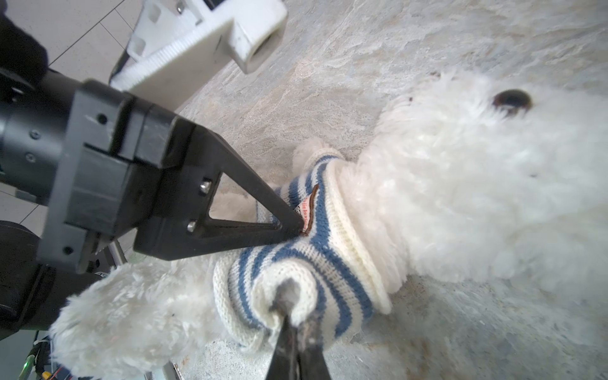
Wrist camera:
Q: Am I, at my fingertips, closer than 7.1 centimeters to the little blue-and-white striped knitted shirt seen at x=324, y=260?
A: Yep.
